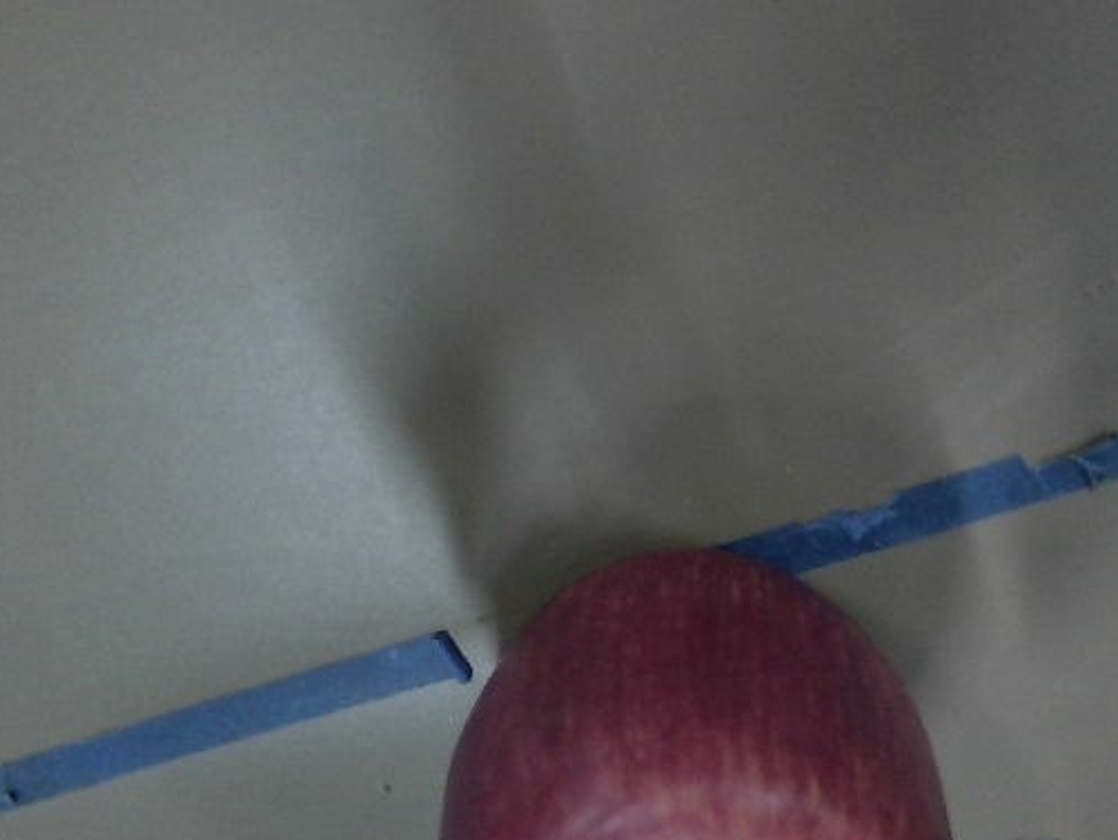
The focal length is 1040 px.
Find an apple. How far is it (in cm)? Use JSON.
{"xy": [693, 832], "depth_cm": 11.7}
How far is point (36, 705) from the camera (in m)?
0.184
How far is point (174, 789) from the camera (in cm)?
19.3
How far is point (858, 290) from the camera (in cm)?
15.2
